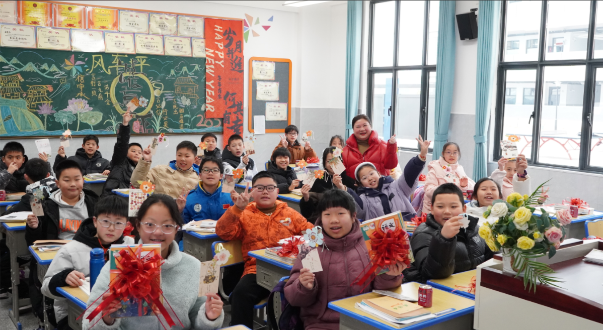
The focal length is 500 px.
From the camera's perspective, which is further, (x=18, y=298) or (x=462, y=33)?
(x=462, y=33)

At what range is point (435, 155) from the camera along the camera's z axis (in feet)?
25.2

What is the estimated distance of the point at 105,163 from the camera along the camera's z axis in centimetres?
668

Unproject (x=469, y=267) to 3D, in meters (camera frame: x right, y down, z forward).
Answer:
(0.96, 0.59, 2.88)

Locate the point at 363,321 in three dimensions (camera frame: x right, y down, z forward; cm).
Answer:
(26, 66, 212)

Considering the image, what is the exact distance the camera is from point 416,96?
8391 millimetres

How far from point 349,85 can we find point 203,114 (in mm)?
2700

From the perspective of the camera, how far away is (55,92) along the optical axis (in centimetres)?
710

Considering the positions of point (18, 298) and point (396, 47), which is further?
point (396, 47)

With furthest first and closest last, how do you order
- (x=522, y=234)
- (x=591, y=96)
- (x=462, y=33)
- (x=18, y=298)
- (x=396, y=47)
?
(x=396, y=47), (x=462, y=33), (x=591, y=96), (x=18, y=298), (x=522, y=234)

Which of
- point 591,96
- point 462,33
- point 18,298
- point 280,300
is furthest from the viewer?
point 462,33

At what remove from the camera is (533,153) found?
6734mm

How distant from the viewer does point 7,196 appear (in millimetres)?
4879

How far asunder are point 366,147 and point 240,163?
1420 mm

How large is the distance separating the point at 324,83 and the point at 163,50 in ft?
10.5

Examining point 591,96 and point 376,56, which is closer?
point 591,96

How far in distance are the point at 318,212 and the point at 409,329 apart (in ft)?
2.76

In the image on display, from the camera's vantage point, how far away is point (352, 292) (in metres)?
2.48

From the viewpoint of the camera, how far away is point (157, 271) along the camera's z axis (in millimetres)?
1864

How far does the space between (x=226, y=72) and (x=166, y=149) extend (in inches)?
66.0

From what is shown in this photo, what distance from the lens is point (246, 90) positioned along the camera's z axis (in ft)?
29.3

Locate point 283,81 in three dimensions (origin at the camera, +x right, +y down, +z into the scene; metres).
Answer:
(-0.33, -1.55, 9.33)

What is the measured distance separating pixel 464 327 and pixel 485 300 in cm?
34
